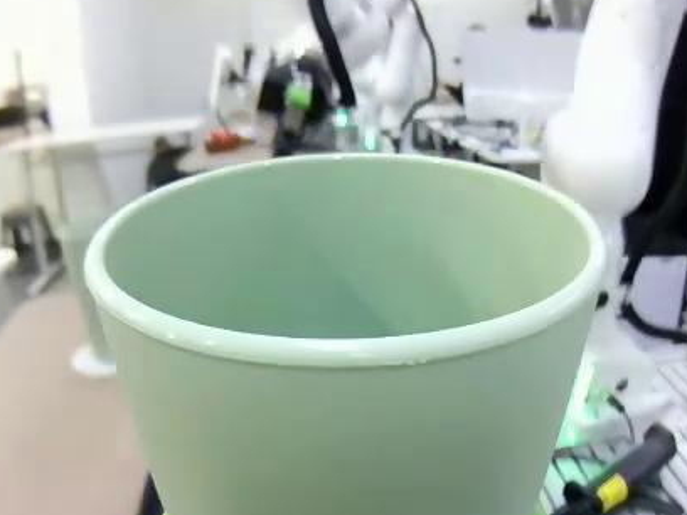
As for the spot at pixel (591, 116) and the spot at pixel (201, 42), the farther away is the spot at pixel (201, 42).
The actual distance between the spot at pixel (591, 116) and the spot at pixel (290, 300) is close to 24.2 inches.
Measured from the camera, the spot at pixel (588, 37) is 25.6 inches away.
Relative to the camera, the spot at pixel (411, 103) sits at a depth of 80.0 inches.
The spot at pixel (290, 300) lies at roughly 5.1 inches from the camera.
Looking through the camera, the spot at pixel (554, 244) is about 4.0 inches away.
Along the camera's viewing axis, the spot at pixel (393, 467) is 2.7 inches out.
